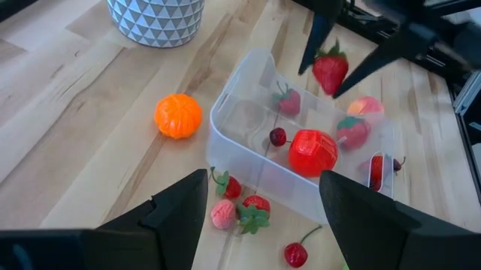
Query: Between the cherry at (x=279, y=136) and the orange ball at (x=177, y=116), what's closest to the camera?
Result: the orange ball
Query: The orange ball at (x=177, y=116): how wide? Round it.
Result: approximately 5 cm
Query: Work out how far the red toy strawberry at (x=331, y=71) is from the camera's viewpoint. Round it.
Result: approximately 22 cm
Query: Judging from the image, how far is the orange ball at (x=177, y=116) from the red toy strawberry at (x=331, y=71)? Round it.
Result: approximately 16 cm
